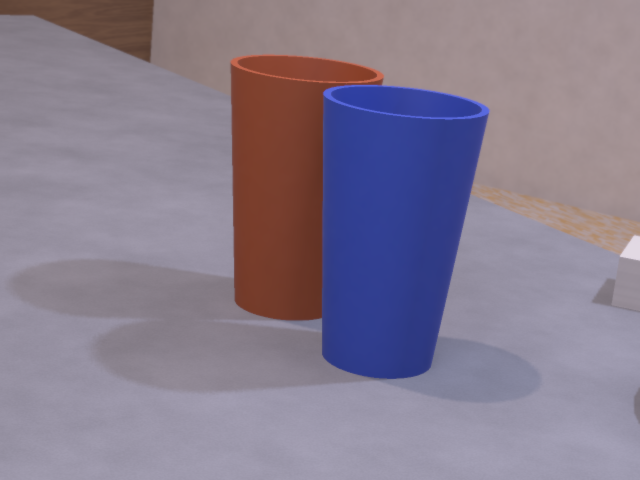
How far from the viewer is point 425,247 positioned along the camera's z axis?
0.515 metres

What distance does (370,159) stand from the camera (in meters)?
0.503

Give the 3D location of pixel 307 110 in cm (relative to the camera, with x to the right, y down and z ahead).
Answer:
(-0.5, -5.4, 55.3)

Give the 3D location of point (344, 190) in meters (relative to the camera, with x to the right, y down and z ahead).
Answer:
(0.009, -0.019, 0.514)

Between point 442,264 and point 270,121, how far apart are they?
0.097 metres

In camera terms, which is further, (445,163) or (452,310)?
(452,310)

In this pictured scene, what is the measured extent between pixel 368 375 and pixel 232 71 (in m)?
0.145

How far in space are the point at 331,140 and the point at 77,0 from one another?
4.032 metres

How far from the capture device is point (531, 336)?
599 millimetres

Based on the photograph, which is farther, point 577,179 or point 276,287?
point 577,179

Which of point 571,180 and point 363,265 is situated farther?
point 571,180

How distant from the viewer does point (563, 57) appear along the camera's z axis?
3892 mm

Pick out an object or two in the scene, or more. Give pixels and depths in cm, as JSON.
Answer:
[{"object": "cup", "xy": [281, 179], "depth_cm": 56.5}]

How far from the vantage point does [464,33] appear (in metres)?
4.056

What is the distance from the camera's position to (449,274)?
20.99 inches

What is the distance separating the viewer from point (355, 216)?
0.513 meters

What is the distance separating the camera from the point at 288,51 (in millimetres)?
4431

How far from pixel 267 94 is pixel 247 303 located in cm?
9.8
